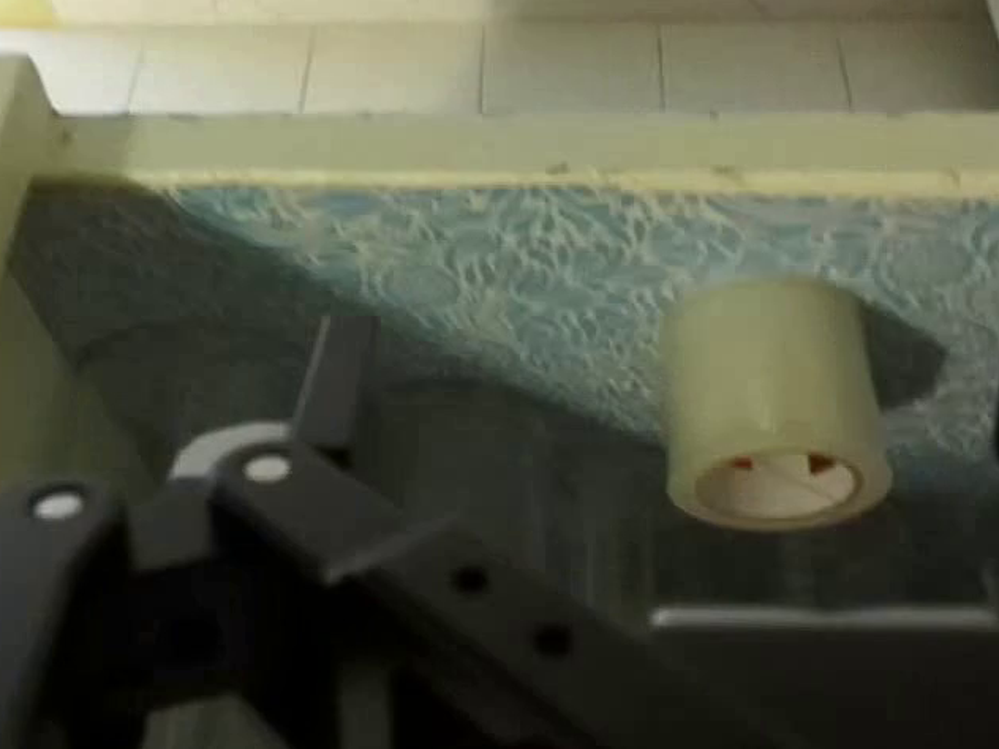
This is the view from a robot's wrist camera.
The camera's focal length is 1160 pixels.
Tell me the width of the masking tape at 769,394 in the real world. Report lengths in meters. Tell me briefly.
For the masking tape at 769,394, the width is 0.058 m.
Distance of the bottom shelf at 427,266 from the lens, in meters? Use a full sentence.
The range from the camera to the bottom shelf at 427,266 is 0.316 m.
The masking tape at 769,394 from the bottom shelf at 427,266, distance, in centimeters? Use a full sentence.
Measured in 3D, the distance from the masking tape at 769,394 to the bottom shelf at 427,266 is 9.7 cm.
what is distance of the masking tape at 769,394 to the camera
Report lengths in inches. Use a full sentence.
The z-distance from the camera to the masking tape at 769,394 is 12.0 in.
